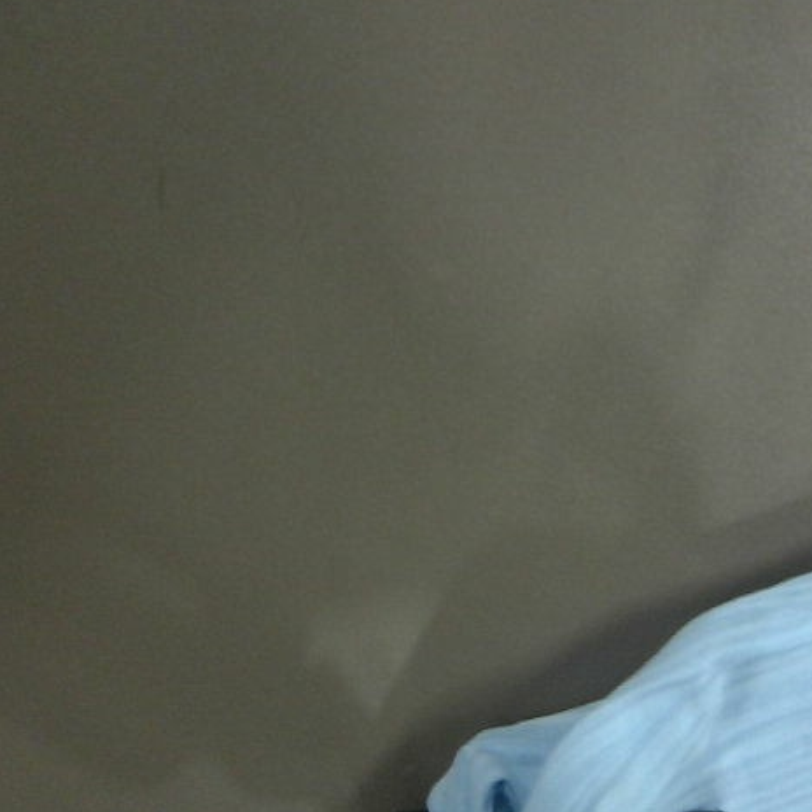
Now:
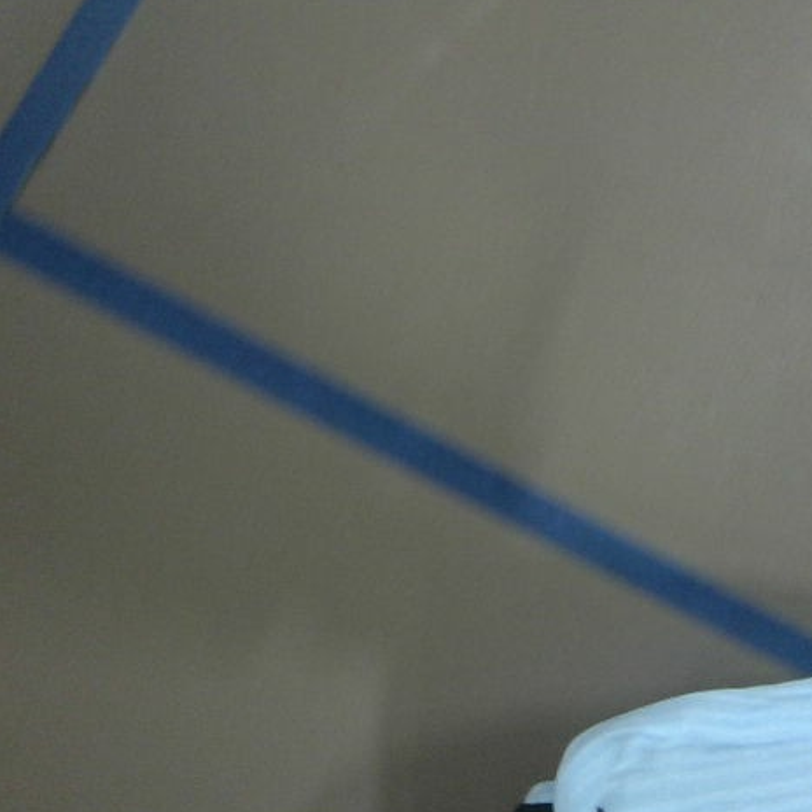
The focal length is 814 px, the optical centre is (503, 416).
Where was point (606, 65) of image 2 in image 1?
out of view
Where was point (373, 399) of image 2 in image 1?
out of view
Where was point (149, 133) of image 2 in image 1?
out of view
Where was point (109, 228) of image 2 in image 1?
out of view
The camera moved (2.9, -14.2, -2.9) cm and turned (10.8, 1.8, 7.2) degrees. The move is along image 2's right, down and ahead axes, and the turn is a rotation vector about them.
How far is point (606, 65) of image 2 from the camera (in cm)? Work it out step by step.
Same point in image 1: out of view, so can't triangulate
Depth ≈ 20.9 cm
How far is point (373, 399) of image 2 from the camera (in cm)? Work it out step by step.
Same point in image 1: out of view, so can't triangulate
Depth ≈ 18.8 cm
